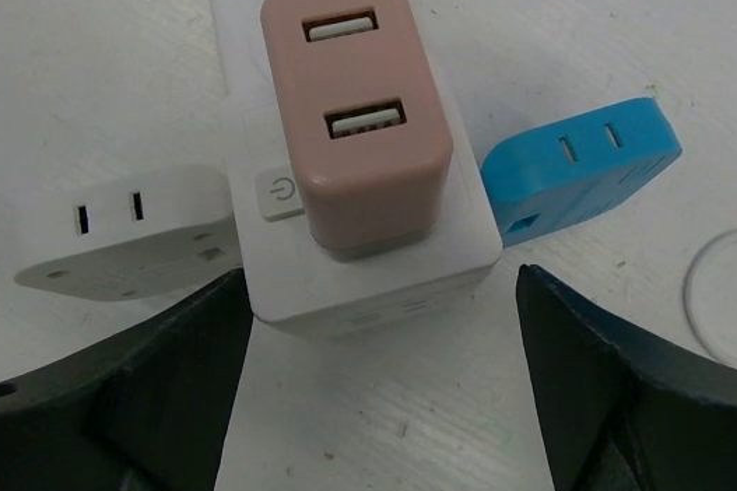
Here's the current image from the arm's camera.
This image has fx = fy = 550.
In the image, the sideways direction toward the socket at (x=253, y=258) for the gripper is left.
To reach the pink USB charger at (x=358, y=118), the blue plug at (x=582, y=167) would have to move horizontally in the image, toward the left.
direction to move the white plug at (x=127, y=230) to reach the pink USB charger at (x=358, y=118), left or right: right
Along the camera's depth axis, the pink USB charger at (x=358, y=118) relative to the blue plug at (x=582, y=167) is closer.
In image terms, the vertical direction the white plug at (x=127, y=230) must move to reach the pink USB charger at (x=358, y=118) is up.
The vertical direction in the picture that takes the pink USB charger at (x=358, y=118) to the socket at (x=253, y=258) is down.
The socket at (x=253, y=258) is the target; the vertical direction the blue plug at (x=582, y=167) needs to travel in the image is down.
